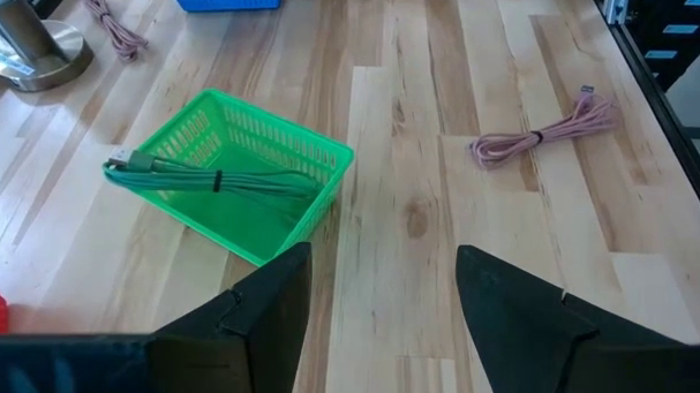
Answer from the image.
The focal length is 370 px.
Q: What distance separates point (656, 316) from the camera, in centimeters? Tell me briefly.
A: Point (656, 316) has a depth from the camera of 27.1 cm.
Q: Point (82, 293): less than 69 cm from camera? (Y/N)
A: Y
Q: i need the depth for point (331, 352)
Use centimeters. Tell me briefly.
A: From where the picture was taken, point (331, 352) is about 26.2 cm away.
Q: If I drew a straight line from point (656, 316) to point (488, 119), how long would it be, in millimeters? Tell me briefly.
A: The 3D distance between point (656, 316) and point (488, 119) comes to 220 mm.
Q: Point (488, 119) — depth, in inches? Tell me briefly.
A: The camera sees point (488, 119) at a depth of 15.1 in.
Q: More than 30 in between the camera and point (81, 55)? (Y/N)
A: N
